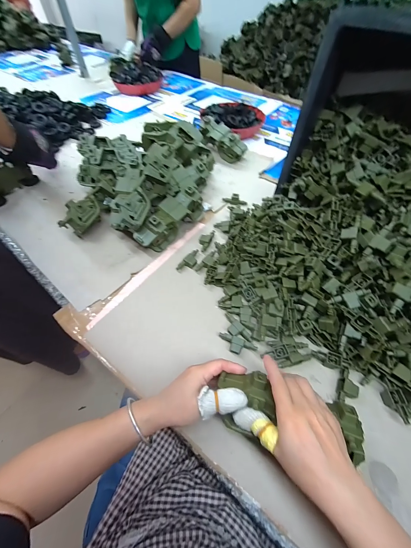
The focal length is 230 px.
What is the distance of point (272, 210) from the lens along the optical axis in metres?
0.488

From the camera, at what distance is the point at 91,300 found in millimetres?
455

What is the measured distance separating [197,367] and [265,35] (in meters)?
2.704

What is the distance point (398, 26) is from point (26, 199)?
2.763ft

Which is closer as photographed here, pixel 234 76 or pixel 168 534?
pixel 168 534

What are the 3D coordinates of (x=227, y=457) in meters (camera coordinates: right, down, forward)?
(0.031, 0.256, 0.319)

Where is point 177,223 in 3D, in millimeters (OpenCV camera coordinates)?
(-62, -112, 510)

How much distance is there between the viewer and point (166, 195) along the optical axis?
0.536 meters

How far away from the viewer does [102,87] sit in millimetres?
1198

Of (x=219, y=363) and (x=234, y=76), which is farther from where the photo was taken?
(x=234, y=76)

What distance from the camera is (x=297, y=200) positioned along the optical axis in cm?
47.7

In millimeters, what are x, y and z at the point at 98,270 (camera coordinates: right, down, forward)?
(-232, -7, 498)

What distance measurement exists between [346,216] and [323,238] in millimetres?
54

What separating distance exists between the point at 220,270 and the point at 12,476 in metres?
0.413

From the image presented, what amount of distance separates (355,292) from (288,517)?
0.315m

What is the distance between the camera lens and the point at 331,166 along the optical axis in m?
0.448

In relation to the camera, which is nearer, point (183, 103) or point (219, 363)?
point (219, 363)

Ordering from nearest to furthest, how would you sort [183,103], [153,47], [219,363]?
[219,363] < [183,103] < [153,47]

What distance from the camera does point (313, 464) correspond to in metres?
0.225

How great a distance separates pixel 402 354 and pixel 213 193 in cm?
54.4

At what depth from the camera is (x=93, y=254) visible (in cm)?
53.4

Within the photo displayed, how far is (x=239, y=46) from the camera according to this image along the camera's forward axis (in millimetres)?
2074

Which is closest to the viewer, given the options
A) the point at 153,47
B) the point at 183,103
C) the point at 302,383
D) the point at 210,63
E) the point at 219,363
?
the point at 302,383
